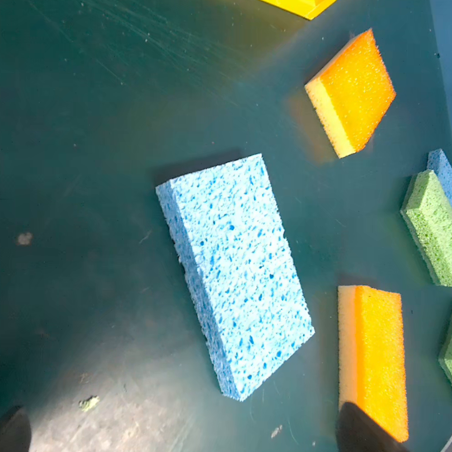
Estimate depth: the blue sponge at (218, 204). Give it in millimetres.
Its depth is about 171 millimetres.
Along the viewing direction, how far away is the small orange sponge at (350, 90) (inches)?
The camera is 10.3 inches from the small orange sponge at (350, 90).
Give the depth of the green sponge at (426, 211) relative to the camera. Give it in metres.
Looks like 0.329 metres.
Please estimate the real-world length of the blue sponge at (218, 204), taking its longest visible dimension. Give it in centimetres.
11.7 centimetres end to end.
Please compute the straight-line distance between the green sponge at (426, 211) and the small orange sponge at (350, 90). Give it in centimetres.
Just about 16.5 centimetres.
